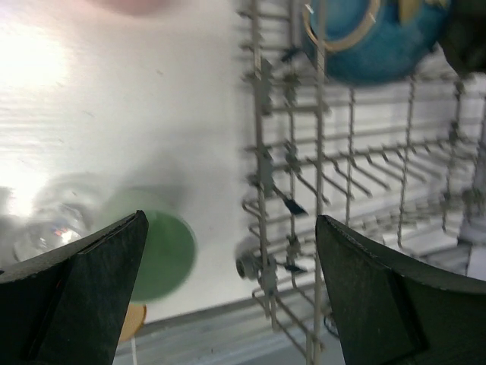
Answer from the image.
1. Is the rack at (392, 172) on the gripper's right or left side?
right
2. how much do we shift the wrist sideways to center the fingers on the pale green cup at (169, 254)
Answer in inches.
left 2.3 inches
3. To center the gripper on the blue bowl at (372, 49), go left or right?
right
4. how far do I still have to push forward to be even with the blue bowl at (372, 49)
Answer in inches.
around 6.0 inches
